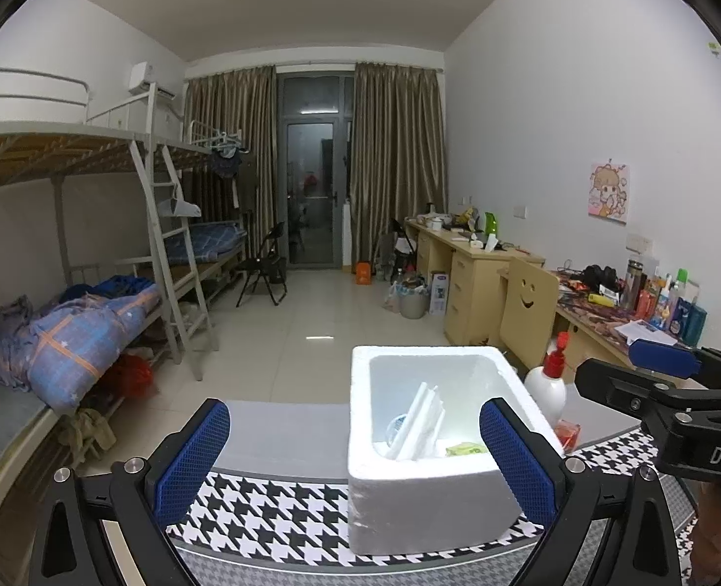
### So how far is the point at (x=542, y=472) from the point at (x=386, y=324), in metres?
2.45 metres

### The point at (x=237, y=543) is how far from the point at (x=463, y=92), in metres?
3.80 metres

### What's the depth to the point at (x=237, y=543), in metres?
0.22 metres

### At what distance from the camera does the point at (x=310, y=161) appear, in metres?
3.55 metres

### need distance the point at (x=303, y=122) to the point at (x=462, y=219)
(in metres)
2.31 metres

